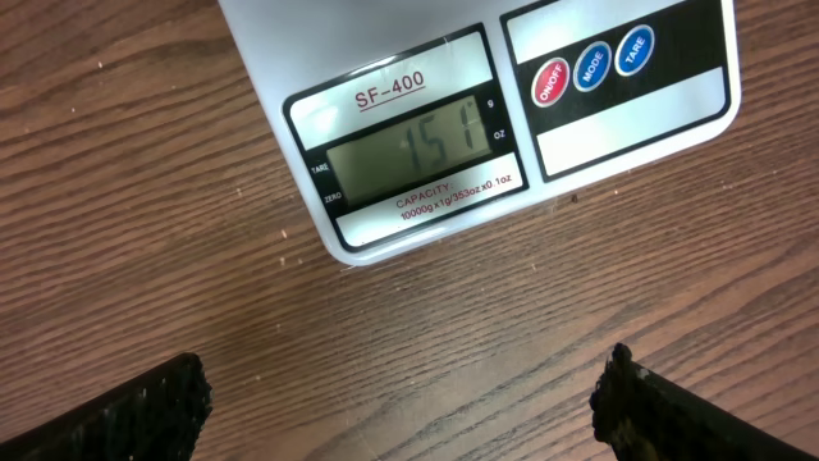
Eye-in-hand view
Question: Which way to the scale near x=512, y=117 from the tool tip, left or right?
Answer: right

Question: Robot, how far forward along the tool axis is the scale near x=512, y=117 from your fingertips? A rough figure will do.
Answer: about 7 centimetres

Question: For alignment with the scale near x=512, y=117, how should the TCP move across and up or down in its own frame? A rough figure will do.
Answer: right: 3 centimetres, up: 5 centimetres

